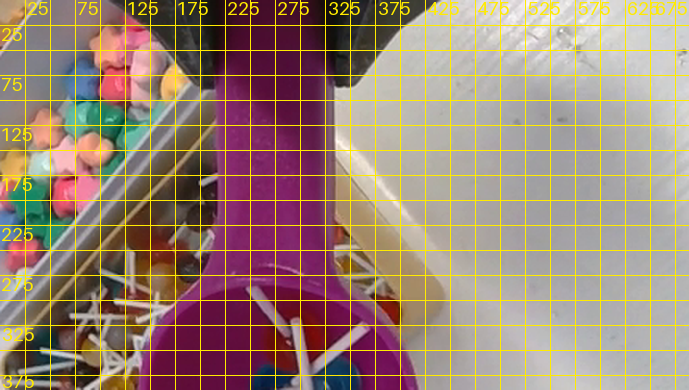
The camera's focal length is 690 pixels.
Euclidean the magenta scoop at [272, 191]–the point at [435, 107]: 7.2 in
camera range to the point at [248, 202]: 5.1 in
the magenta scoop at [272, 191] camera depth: 5.0 in
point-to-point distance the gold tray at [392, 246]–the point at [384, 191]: 1.3 in
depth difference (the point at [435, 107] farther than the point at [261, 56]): 7.0 in
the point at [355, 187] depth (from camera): 11.8 in
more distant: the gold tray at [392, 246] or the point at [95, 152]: the point at [95, 152]
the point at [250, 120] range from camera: 5.0 in
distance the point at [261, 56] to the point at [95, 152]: 9.9 in
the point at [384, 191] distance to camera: 12.1 in
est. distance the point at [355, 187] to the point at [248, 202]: 6.8 in
